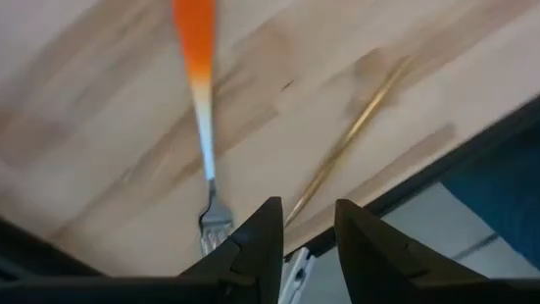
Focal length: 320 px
If the aim is to nudge the orange-handled fork near (201, 94) so it ends up nearer the slim gold utensil near (349, 134), should the gripper contact the orange-handled fork near (201, 94) on its right or left side from the camera's perspective?
Left
Seen from the wrist camera, should the robot steer its gripper right or left to retreat from the orange-handled fork near (201, 94)?
Right
